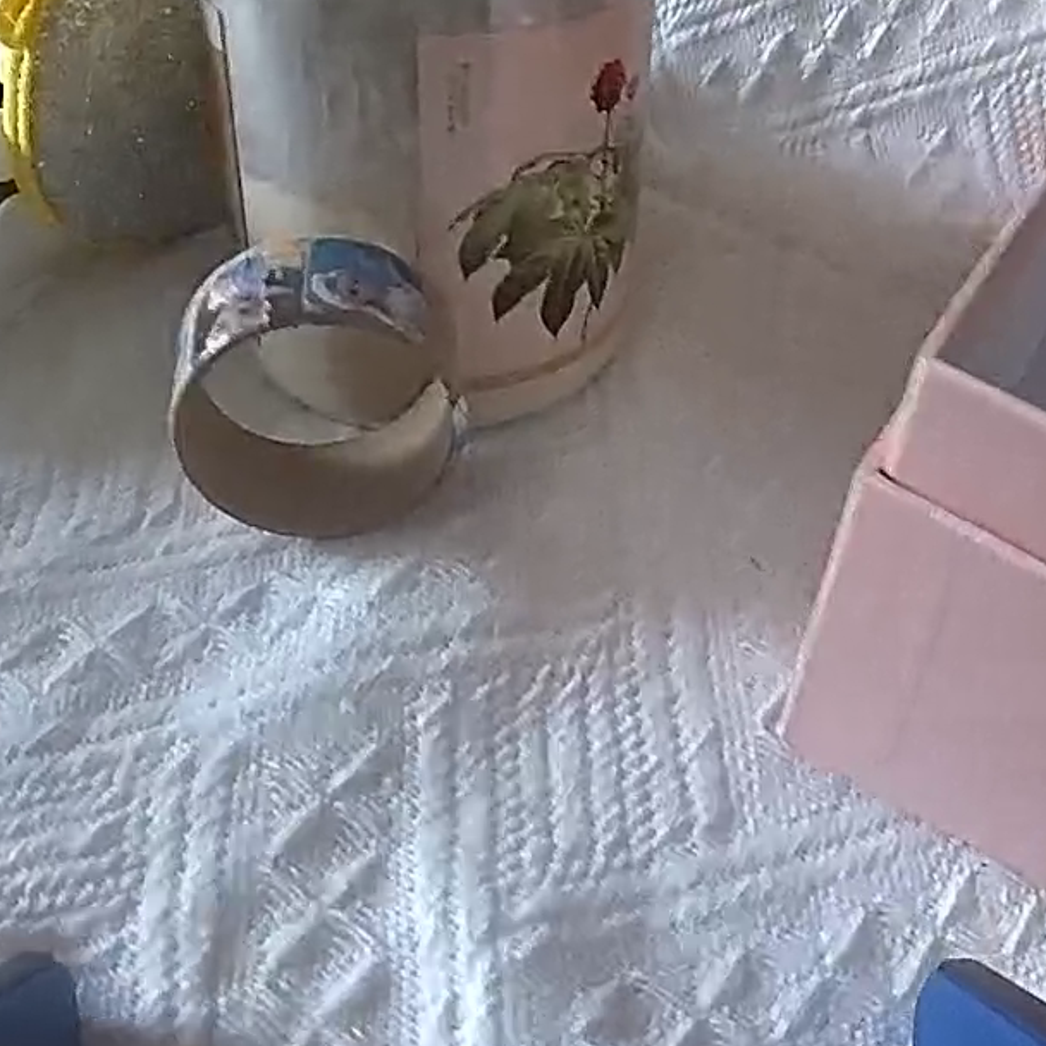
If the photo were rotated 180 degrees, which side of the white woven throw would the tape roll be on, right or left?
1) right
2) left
1
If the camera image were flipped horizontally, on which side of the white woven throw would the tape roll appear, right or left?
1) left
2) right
2
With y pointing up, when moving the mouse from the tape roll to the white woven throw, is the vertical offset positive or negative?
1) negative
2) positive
1
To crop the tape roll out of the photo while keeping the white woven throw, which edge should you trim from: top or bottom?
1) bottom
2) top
2
